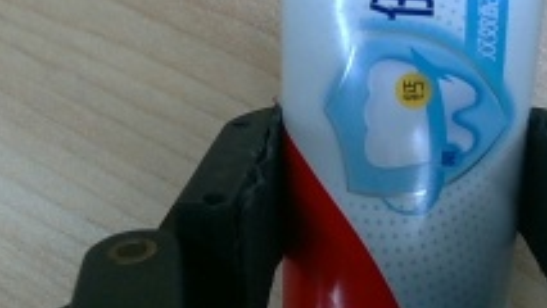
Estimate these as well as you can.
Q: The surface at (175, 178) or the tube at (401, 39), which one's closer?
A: the tube at (401, 39)
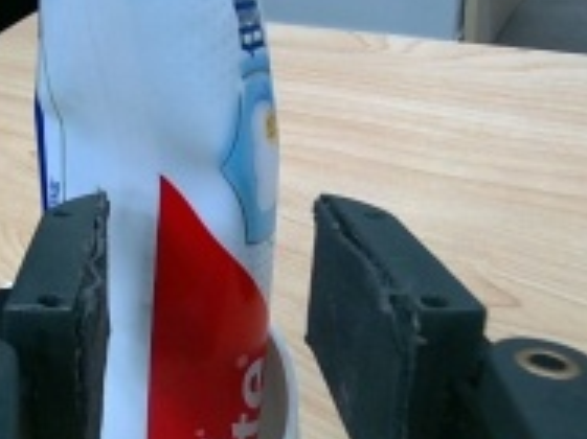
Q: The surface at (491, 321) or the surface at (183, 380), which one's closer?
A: the surface at (183, 380)
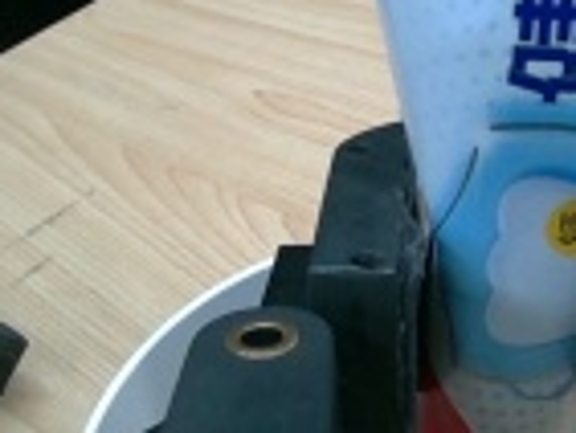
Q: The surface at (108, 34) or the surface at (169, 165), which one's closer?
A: the surface at (169, 165)
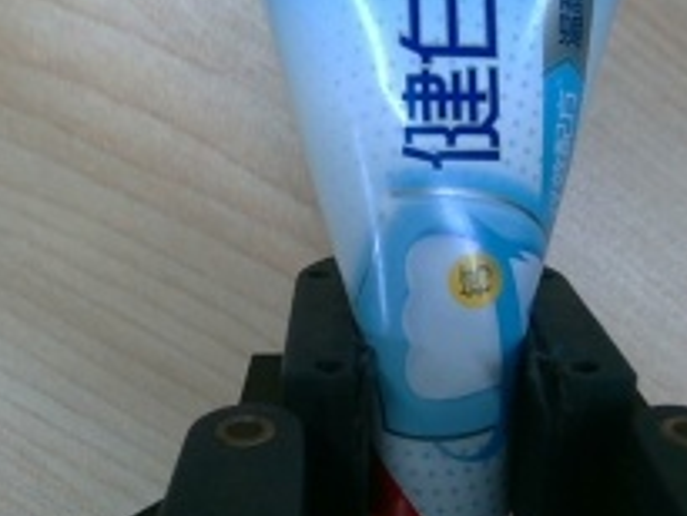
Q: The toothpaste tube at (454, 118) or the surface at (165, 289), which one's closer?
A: the toothpaste tube at (454, 118)
